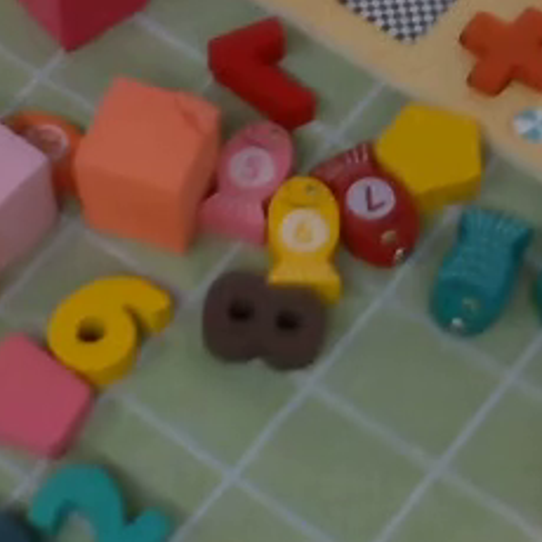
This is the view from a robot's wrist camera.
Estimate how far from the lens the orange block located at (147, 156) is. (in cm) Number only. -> 44.3
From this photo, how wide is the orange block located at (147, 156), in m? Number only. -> 0.045
